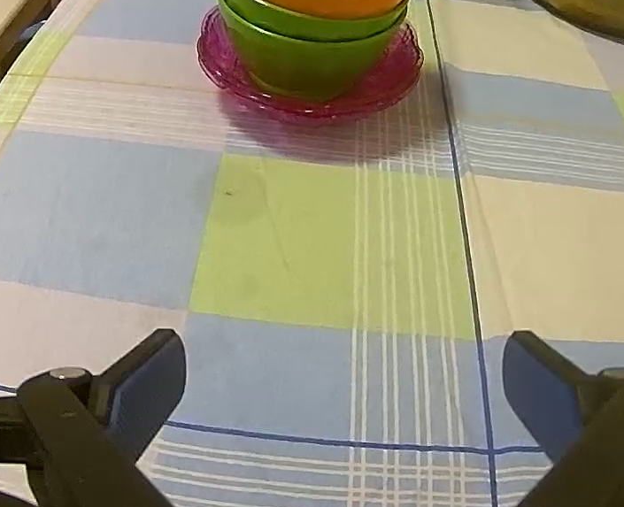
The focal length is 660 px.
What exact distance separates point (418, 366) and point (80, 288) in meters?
0.21

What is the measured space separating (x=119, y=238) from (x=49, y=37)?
28.0cm

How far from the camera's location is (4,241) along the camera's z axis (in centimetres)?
41.1

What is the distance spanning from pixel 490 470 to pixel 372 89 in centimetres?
29.8

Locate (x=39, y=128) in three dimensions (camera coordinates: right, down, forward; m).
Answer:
(-0.219, -0.095, 0.491)

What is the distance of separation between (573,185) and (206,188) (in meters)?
0.28

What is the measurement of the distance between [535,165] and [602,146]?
0.08 m

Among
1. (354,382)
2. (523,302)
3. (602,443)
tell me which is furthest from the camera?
(523,302)

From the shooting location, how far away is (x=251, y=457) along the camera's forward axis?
332 millimetres

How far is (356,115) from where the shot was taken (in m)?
0.48

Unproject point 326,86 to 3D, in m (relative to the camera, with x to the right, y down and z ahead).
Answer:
(0.010, -0.124, 0.481)

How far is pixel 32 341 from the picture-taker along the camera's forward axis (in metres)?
0.36

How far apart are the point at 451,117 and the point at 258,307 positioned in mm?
250

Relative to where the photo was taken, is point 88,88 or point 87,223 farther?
point 88,88

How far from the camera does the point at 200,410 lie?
0.35m

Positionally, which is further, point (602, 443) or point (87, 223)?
point (87, 223)

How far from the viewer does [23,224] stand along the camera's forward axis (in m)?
0.42

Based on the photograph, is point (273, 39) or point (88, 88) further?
point (88, 88)

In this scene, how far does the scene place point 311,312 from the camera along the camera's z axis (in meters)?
0.40

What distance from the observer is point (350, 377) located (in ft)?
1.21

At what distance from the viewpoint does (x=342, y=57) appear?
45.6cm

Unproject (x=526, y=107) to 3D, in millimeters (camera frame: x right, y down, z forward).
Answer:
(188, -126, 549)

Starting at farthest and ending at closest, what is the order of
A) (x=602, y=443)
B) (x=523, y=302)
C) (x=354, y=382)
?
(x=523, y=302) > (x=354, y=382) > (x=602, y=443)
